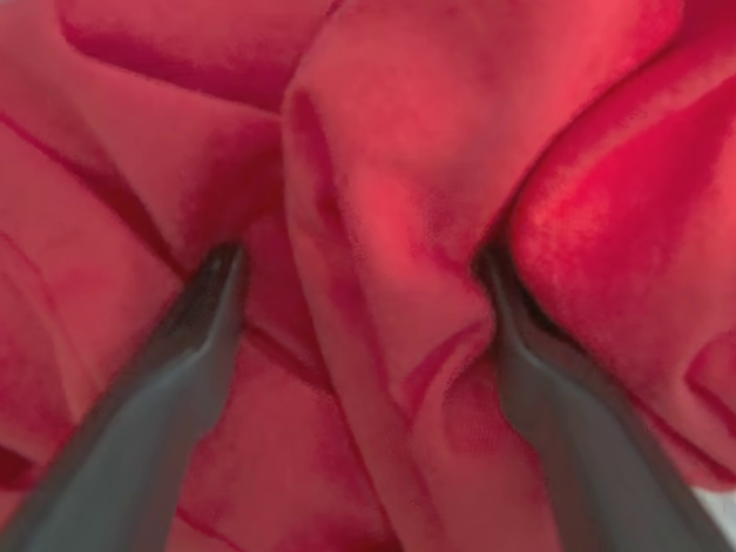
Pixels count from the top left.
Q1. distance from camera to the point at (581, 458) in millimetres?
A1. Approx. 72 mm.

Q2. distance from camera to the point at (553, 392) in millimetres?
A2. Approx. 79 mm.

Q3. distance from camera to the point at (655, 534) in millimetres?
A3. Approx. 63 mm.

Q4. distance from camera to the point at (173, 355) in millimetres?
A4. Approx. 78 mm.

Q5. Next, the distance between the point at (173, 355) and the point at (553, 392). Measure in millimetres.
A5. Approx. 51 mm.

